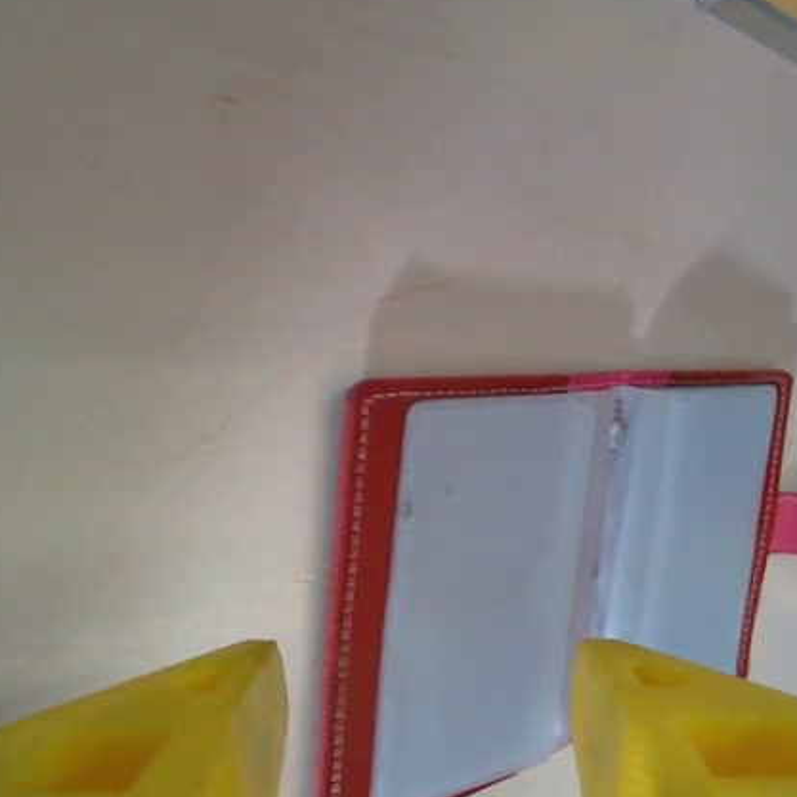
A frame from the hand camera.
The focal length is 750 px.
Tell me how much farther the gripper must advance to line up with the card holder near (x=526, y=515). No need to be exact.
7 centimeters in the pointing direction.
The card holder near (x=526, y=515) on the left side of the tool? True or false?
false
